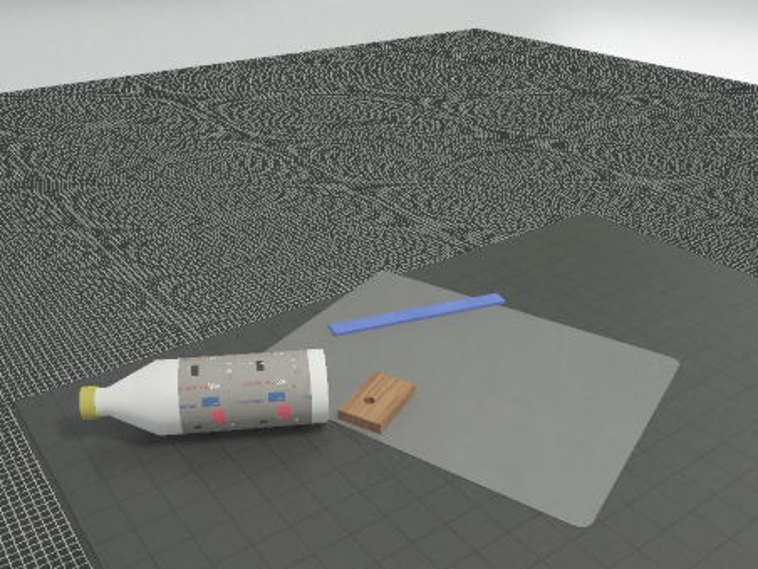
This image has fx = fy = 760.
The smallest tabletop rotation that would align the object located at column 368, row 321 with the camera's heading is 67°.
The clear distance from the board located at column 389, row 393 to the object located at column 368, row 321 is 0.095 meters.
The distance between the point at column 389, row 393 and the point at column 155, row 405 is 0.225 meters.
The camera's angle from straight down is 62°.
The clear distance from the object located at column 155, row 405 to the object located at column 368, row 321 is 0.113 meters.
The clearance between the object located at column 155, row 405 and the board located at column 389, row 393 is 0.012 meters.
